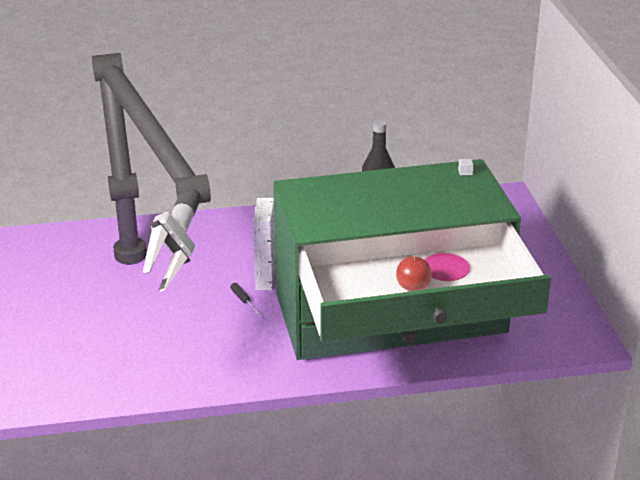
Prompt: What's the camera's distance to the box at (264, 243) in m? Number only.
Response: 2.61

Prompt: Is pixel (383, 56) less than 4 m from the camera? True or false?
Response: False.

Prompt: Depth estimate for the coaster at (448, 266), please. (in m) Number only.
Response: 2.40

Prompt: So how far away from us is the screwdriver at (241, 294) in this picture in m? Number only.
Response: 2.63

